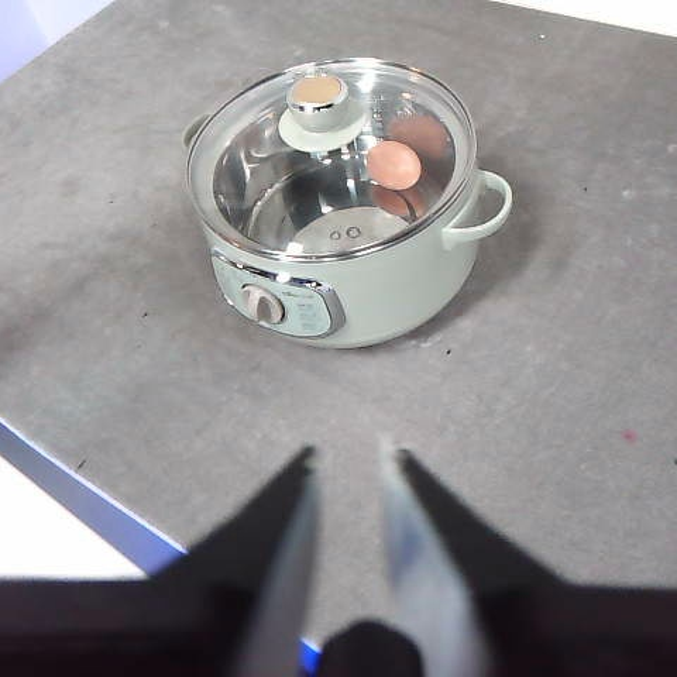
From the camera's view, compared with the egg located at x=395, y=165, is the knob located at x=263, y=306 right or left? left
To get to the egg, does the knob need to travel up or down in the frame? up
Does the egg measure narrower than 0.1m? yes
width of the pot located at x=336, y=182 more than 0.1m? yes
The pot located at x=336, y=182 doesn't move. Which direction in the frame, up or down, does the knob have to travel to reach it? up
